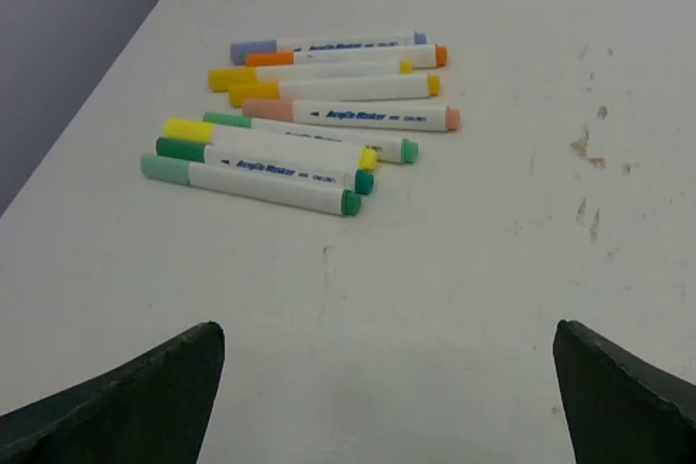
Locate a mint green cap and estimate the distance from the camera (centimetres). (174, 166), 29.1 centimetres
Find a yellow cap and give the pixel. (188, 129)
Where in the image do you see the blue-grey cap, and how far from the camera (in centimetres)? (255, 49), 34.6 centimetres
